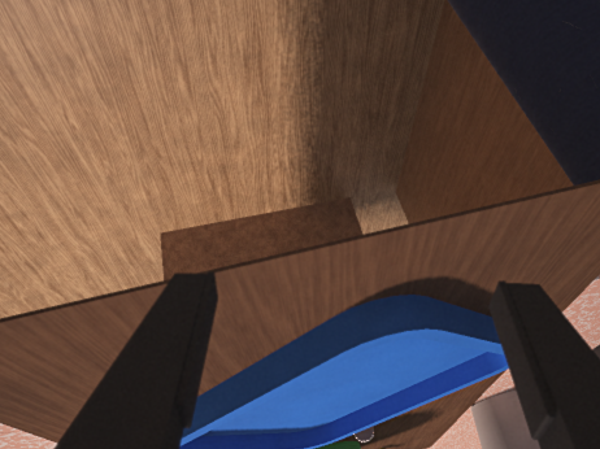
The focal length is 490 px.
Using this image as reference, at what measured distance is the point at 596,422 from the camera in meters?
0.08

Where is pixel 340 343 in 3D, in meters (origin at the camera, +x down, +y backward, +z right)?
(0.042, -0.174, 0.014)

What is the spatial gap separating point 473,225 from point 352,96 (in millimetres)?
1140

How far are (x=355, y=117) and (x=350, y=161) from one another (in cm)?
17.9

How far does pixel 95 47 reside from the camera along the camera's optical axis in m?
0.97

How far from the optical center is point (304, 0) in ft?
3.24

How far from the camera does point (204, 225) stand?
60.88 inches

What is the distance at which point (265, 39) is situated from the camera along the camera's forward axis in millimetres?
1042

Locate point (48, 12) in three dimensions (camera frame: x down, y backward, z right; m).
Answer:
(-0.386, -0.895, -0.457)

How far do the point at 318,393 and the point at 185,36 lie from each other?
91.0 cm

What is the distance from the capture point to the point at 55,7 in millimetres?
890

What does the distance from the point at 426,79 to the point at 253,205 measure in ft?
2.05

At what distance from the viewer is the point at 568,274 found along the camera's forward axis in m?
0.20

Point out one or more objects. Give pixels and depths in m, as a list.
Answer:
- tray (347,384): 0.252 m
- bolt (365,435): 0.346 m

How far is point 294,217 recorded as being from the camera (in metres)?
1.56
